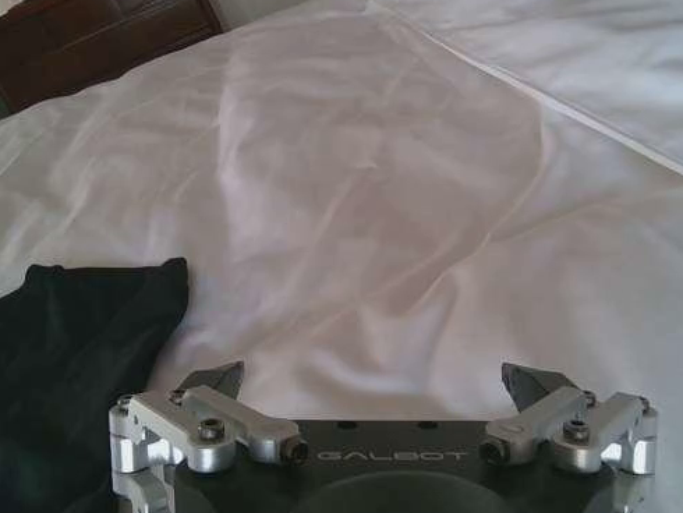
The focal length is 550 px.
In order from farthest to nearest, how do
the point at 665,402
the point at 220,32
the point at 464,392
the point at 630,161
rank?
the point at 220,32, the point at 630,161, the point at 464,392, the point at 665,402

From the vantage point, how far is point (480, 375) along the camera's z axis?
24.3 cm

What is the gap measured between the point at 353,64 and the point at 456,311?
0.491 metres

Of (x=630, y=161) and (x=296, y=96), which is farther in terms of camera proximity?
(x=296, y=96)

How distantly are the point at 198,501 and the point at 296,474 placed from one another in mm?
20

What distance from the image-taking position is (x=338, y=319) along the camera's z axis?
0.316 metres

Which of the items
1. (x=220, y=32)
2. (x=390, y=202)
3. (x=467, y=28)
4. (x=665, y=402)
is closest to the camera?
(x=665, y=402)

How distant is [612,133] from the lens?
34.6 cm

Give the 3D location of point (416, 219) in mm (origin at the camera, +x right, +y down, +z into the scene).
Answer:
(52, -25, 376)

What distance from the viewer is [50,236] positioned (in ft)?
1.907

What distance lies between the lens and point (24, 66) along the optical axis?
268.3 centimetres

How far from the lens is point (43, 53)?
267.1cm

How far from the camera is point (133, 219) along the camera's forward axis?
54.2 cm

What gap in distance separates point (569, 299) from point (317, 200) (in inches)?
9.28

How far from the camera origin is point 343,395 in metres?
0.265

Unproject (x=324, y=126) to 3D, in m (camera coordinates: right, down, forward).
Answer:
(-0.018, -0.133, 0.554)

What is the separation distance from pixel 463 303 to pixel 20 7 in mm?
3058

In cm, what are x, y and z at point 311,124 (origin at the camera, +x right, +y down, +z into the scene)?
(-3.1, -13.7, 56.8)

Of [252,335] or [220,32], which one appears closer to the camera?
[252,335]

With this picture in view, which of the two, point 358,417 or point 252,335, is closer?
point 358,417

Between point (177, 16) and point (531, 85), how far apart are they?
2.656 m

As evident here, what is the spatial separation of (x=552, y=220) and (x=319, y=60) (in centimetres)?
50.4

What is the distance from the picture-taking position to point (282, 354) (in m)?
0.318
